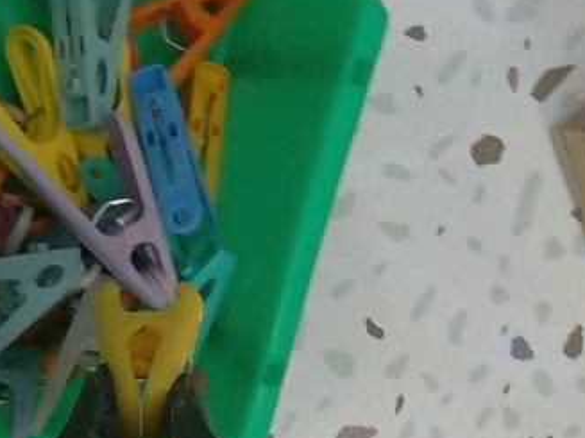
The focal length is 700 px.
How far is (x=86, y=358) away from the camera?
18.6cm

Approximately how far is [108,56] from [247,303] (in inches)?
3.34

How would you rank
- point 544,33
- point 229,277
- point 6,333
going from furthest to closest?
point 544,33, point 229,277, point 6,333

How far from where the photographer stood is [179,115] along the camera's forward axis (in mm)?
217

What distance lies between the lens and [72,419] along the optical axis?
10.8cm

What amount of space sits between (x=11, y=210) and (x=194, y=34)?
91 millimetres

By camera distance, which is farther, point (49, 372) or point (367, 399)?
point (367, 399)

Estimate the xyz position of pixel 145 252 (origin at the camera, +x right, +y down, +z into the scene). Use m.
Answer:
(-0.044, 0.010, 0.203)

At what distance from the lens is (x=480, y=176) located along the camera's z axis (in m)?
0.335

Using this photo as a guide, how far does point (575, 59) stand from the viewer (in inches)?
13.73

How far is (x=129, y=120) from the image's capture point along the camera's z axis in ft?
0.699

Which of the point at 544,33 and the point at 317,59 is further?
the point at 544,33

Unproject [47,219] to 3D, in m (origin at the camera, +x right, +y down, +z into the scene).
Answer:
(-0.075, 0.000, 0.206)

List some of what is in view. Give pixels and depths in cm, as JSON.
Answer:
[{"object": "yellow clip", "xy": [140, 345], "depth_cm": 14.0}, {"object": "bin", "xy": [324, 158], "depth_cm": 19.8}]

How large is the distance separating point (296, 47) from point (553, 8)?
16.9 centimetres

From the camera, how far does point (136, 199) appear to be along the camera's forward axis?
0.673 ft

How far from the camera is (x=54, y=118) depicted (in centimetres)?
20.3
